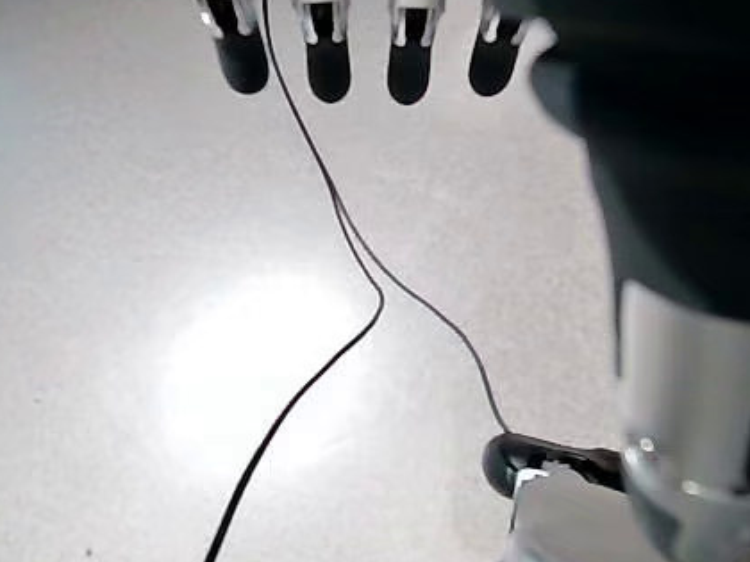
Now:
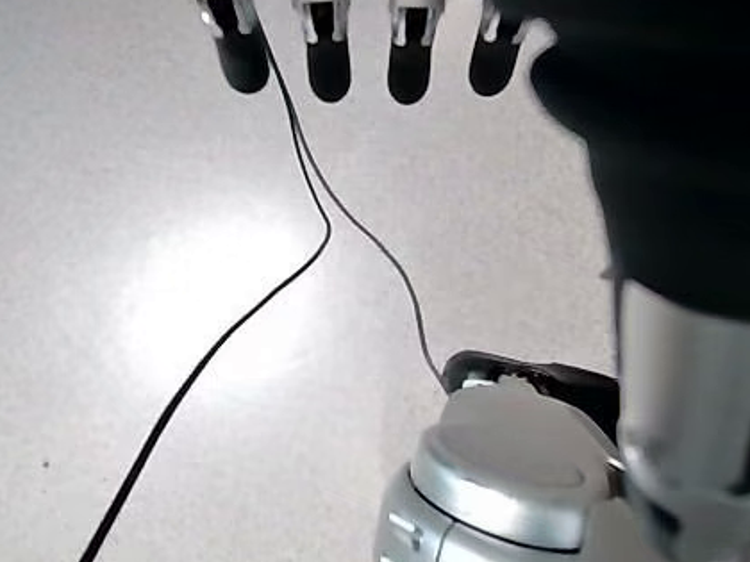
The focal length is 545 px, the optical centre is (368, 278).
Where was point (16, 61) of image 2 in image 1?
[74, 158]
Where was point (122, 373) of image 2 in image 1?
[165, 458]
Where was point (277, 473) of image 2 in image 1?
out of view
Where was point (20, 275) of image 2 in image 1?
[71, 360]
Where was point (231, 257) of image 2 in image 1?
[270, 338]
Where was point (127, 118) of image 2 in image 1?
[174, 207]
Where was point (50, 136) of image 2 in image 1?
[103, 226]
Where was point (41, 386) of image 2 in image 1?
[88, 471]
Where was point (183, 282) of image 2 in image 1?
[224, 364]
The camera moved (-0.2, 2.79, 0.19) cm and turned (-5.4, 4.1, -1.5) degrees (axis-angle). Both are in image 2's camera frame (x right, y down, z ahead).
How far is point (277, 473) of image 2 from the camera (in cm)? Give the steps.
Match in image 1: out of view, so can't triangulate
Depth by eye ≈ 52.6 cm
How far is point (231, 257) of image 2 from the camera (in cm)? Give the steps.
Match in image 1: (270, 338)
Lens distortion: small
Corrected for the turn = (270, 338) rotated by (5.4, -4.1, 1.5) degrees = (229, 284)
Disparity in y = 284 − 257 = 27 px
Pixels from centre = 284 − 278 = 6 px
Depth = (focal length × move down − pixels from centre × move ahead) / disparity = (545 × 2.79 − 6 × 0.19) / 27 = (1520.55 − 1.14) / 27 = 1519.41 / 27 = 56.3 cm
